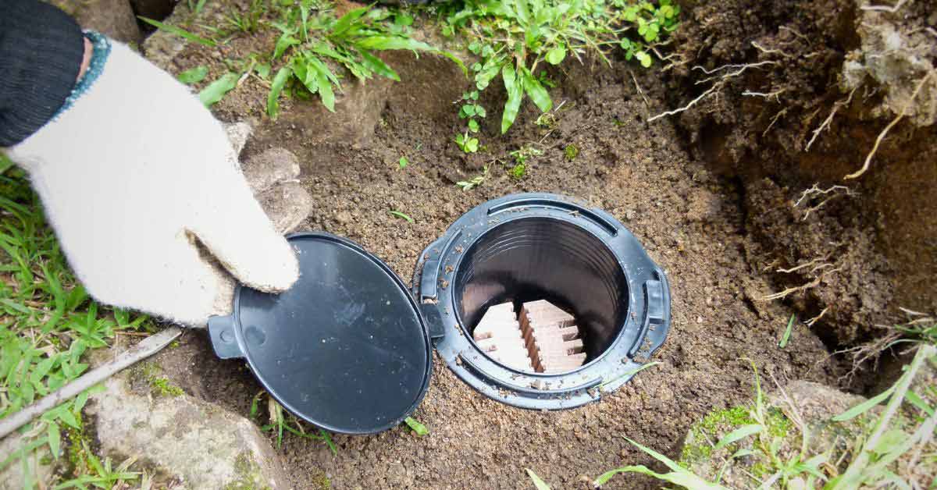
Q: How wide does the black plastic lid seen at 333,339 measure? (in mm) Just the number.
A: 104
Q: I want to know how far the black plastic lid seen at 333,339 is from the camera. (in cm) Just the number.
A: 32.8
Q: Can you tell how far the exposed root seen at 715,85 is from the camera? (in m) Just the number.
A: 0.358
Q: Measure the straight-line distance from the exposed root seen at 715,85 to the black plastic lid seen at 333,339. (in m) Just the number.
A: 0.241
